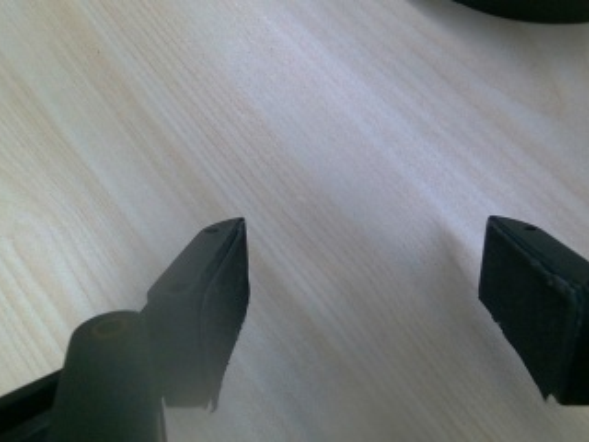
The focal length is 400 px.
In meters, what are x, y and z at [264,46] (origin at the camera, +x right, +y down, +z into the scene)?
(-0.010, -0.060, 0.140)

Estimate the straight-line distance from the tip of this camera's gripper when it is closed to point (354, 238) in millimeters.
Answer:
19

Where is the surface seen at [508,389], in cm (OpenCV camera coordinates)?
(6.7, 5.3, 11.9)

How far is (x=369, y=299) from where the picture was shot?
0.422ft

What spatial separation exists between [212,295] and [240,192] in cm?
6.8

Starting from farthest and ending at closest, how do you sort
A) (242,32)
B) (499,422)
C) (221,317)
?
(242,32) → (499,422) → (221,317)

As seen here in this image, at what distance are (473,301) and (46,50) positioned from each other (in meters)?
0.175

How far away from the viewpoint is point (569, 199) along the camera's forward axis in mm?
118

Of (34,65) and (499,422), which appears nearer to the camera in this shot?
(499,422)

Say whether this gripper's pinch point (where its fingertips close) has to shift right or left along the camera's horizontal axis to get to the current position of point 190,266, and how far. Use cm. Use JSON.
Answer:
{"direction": "left", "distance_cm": 3.9}

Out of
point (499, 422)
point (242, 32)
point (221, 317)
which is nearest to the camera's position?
point (221, 317)

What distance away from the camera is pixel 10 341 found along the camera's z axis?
0.497ft

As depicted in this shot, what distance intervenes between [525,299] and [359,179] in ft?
0.220

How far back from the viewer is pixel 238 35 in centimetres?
14.2

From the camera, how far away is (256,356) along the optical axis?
0.442 feet

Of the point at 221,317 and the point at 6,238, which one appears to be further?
the point at 6,238

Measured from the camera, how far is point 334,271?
13.1 cm

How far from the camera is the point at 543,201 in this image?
4.72 inches

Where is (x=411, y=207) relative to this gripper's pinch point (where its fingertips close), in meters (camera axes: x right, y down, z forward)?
(0.019, -0.011, 0.016)

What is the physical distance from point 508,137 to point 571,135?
0.019 m

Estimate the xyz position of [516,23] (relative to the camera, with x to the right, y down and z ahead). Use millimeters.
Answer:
(73, -65, 124)

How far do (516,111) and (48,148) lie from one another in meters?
0.163

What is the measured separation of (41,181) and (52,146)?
1.3 cm

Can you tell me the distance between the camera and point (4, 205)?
0.506 ft

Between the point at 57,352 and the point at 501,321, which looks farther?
the point at 57,352

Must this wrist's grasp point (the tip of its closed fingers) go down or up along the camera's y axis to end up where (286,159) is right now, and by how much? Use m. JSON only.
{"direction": "up", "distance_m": 0.027}

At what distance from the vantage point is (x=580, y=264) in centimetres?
6.8
